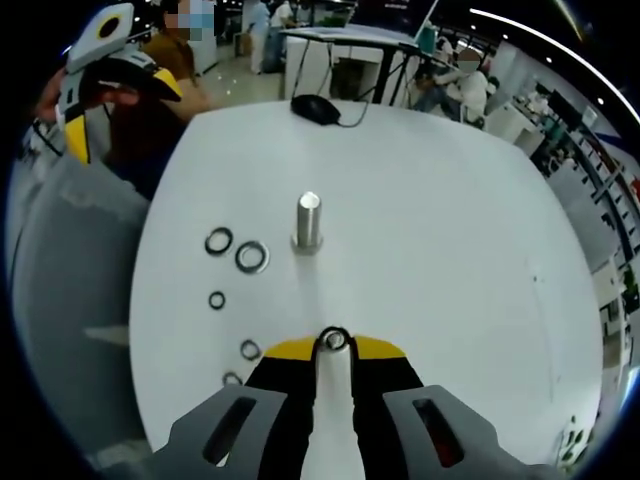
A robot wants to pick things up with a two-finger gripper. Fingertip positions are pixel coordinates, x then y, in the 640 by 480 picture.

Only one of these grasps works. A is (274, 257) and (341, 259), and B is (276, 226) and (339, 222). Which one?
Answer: B

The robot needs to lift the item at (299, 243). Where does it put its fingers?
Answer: [[281, 221], [336, 227]]

